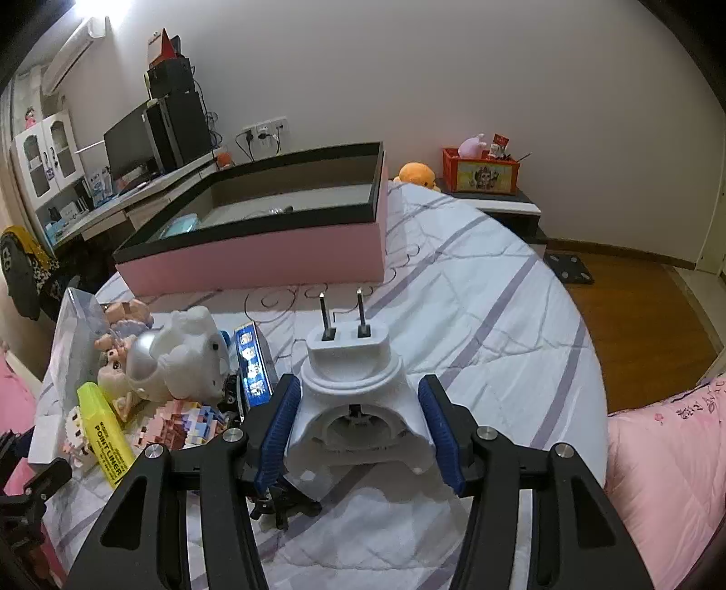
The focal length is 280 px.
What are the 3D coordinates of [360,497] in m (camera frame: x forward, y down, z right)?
(0.098, 0.077, 0.001)

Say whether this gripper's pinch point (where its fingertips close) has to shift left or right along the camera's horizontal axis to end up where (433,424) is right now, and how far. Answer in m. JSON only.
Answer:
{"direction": "right", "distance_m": 0.025}

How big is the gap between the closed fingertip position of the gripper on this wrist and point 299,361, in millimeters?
45

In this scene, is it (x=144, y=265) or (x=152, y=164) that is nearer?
(x=144, y=265)

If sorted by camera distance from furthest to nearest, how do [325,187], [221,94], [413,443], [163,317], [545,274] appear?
1. [221,94]
2. [325,187]
3. [163,317]
4. [545,274]
5. [413,443]

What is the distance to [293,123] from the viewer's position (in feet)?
3.62

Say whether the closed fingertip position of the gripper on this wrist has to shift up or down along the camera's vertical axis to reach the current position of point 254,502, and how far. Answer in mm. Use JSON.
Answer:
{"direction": "down", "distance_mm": 46}

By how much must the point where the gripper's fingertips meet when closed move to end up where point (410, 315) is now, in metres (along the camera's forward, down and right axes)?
(0.040, -0.034, 0.032)

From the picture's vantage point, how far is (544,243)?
3.223 ft

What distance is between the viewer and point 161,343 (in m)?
0.12

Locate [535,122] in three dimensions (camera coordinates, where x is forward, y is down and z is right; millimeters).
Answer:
(921, -922, 869)

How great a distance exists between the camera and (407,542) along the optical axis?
80 millimetres

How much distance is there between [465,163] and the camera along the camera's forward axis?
975 mm

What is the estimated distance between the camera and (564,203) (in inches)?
46.39

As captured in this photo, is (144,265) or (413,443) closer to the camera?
(413,443)

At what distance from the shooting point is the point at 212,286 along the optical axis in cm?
22.0

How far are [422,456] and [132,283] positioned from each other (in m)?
0.31

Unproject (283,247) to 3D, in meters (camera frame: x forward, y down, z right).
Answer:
(0.187, -0.045, -0.051)

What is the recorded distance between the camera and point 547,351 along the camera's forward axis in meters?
0.13

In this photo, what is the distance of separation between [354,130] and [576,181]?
1237 mm

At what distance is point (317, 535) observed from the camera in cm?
8.7

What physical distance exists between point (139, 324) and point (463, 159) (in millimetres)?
1184

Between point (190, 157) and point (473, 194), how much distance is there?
1.29 m

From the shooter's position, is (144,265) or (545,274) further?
(144,265)

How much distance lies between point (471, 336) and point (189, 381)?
15.3 cm

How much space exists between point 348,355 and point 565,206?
1.74 m

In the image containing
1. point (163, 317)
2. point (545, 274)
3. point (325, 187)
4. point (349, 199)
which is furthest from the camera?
point (325, 187)
